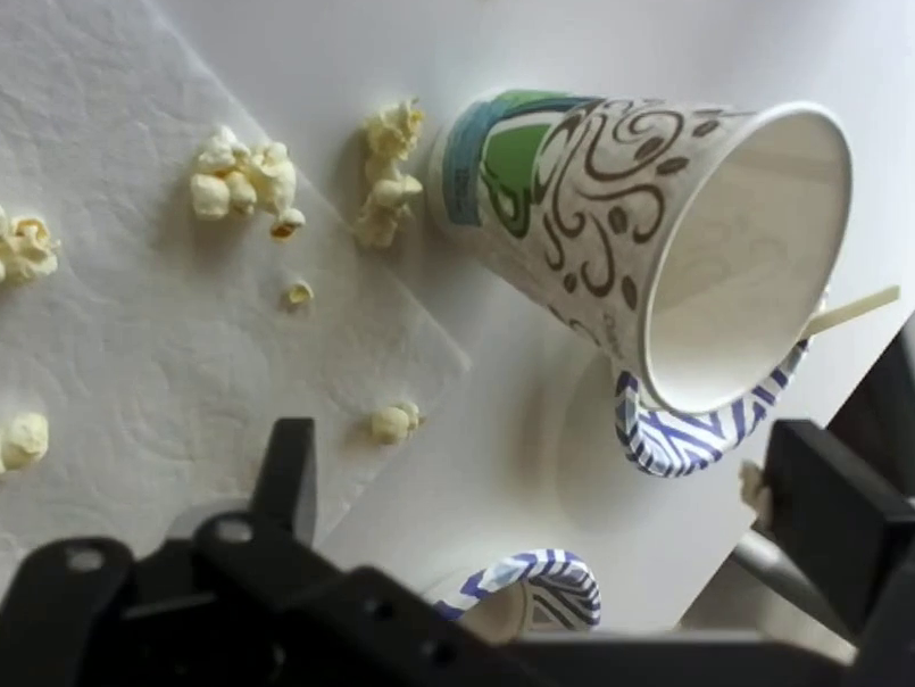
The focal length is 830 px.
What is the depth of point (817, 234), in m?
0.252
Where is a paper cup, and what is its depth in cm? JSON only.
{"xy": [649, 207], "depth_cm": 20.9}
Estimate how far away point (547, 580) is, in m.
0.417
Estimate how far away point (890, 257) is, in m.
0.524
